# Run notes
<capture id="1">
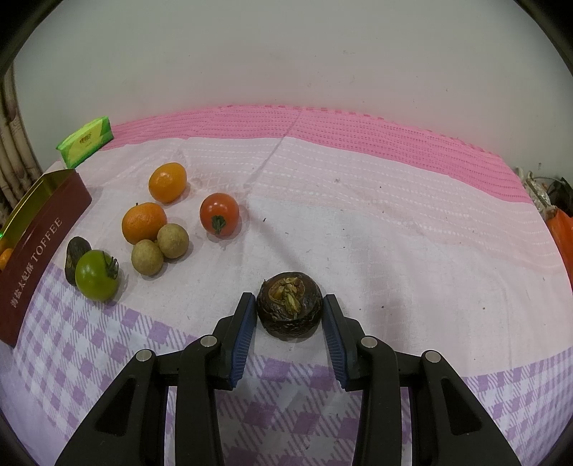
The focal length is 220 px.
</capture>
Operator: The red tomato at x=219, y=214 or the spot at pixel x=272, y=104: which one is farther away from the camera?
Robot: the spot at pixel x=272, y=104
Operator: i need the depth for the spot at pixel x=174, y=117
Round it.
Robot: 36cm
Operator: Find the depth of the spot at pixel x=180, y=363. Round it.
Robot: 6cm
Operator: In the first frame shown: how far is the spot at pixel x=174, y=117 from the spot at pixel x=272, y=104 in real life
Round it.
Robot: 21cm
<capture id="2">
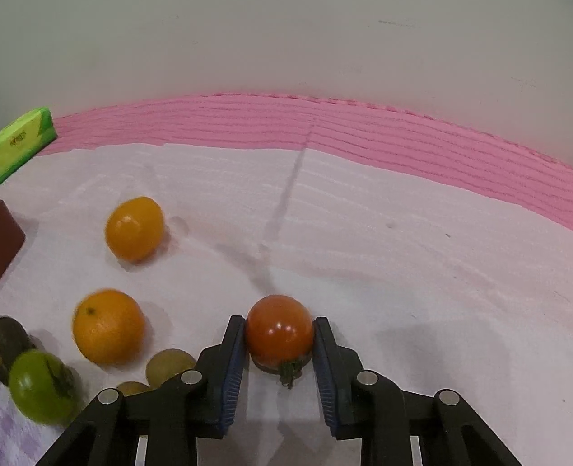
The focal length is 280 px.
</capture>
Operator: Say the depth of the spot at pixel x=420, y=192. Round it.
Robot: 21cm
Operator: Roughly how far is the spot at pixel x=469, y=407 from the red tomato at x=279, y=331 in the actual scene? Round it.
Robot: 7cm
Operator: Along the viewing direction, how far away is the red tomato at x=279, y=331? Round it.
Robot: 10cm
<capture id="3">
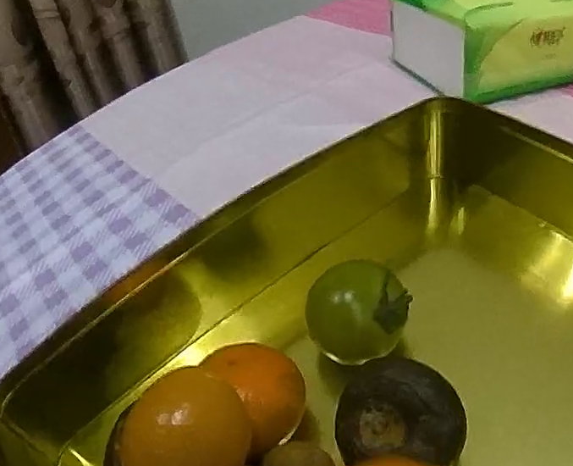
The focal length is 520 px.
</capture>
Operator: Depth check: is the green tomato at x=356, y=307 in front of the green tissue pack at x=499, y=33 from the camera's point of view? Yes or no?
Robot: yes
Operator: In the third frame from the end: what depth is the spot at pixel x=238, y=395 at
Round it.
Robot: 9cm
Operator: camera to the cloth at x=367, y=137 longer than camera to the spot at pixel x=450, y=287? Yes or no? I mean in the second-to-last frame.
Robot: yes
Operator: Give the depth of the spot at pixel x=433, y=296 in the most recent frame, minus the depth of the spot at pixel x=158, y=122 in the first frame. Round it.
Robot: -16cm
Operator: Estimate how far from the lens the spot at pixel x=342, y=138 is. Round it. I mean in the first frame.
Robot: 27cm
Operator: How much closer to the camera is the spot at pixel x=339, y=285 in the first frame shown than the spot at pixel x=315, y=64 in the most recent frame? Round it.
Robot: 28cm
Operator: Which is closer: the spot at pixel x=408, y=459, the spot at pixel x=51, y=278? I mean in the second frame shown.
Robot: the spot at pixel x=408, y=459
